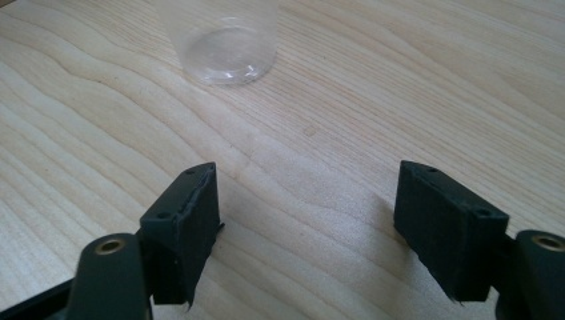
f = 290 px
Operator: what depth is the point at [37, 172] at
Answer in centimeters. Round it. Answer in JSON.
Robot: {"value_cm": 12}
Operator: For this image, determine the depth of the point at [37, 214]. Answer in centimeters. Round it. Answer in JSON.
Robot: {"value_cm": 11}
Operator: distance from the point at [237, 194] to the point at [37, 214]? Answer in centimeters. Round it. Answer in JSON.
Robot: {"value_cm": 8}
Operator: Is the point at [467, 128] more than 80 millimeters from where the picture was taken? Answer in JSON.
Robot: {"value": true}
